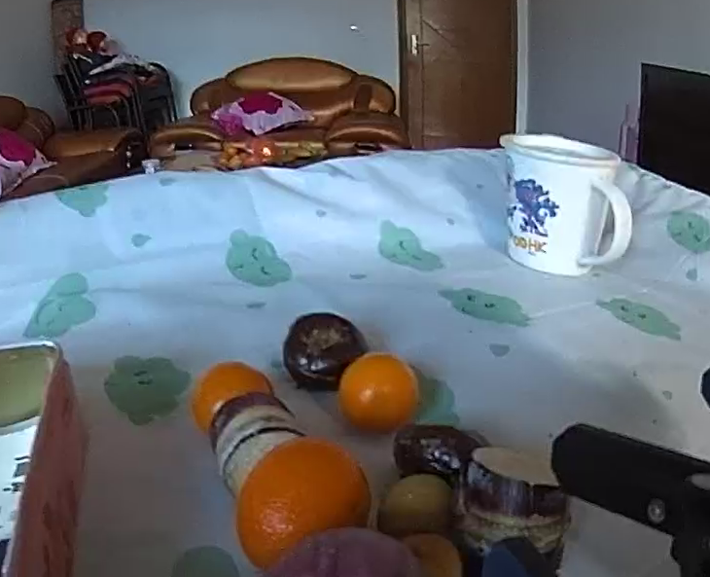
Q: What's the depth to the spot at x=656, y=391? Round it.
A: Around 0.3 metres
Q: Which one is more distant from the lens: the spot at x=49, y=51 or the spot at x=430, y=295?
A: The spot at x=49, y=51
Q: Along the viewing direction, how far away is the spot at x=316, y=72? Round it.
A: Around 3.8 metres
Q: Find the depth of the spot at x=173, y=112. Round it.
A: Around 4.2 metres
Q: Find the depth of the spot at x=47, y=86. Round it.
A: Around 3.8 metres
Q: What distance separates the spot at x=37, y=102 from the camera? Round it.
A: Around 3.7 metres
